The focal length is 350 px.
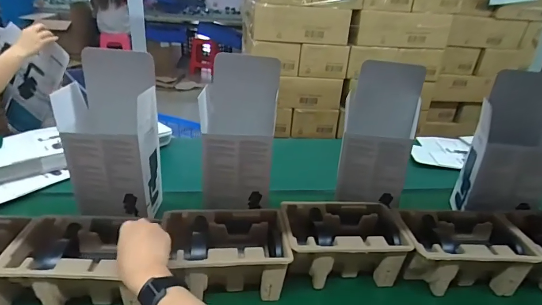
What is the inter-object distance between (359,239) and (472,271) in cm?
22.3

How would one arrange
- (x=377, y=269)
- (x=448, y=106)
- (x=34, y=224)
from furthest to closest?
(x=448, y=106) > (x=377, y=269) > (x=34, y=224)

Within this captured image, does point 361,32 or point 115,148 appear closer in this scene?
point 115,148

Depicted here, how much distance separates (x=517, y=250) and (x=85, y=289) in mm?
778

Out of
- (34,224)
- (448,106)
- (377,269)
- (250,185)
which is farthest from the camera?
(448,106)

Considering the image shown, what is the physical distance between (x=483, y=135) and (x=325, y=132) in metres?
1.178

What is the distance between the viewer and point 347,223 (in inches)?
28.40

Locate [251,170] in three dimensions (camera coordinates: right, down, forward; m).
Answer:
(-0.042, 0.038, 0.762)

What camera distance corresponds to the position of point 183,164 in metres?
1.174

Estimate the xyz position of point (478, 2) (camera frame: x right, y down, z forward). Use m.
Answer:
(1.206, -0.875, 2.051)

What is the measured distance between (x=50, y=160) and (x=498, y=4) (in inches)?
90.39

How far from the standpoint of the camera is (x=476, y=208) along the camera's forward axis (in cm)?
87.3

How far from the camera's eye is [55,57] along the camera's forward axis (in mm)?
1306

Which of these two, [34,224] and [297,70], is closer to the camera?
[34,224]

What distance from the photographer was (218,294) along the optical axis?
64.4 centimetres

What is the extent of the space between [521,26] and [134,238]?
2.551 metres

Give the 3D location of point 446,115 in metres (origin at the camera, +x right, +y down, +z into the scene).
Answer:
(1.203, -0.252, 2.416)

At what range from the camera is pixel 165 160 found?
1.164m

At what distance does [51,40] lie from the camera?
119.0 centimetres

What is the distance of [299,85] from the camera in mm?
1890

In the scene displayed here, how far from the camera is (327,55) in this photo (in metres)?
1.819

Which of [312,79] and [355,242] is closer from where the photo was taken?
[355,242]

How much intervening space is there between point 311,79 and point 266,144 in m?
1.216
